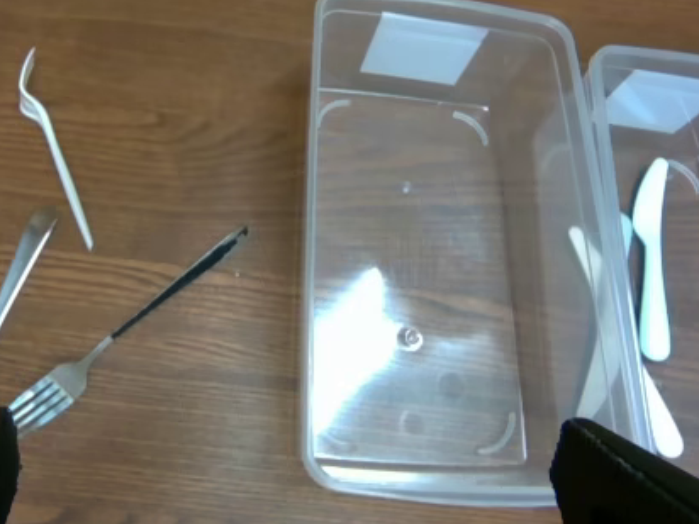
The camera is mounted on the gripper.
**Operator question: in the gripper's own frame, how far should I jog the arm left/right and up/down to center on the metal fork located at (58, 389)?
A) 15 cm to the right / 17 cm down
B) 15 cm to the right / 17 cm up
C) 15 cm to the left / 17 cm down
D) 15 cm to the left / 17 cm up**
C) 15 cm to the left / 17 cm down

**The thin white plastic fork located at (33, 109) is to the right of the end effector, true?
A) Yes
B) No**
B) No

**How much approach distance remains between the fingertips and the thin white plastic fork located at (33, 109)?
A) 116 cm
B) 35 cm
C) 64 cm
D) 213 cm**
B) 35 cm

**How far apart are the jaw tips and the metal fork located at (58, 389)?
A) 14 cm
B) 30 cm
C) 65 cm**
B) 30 cm

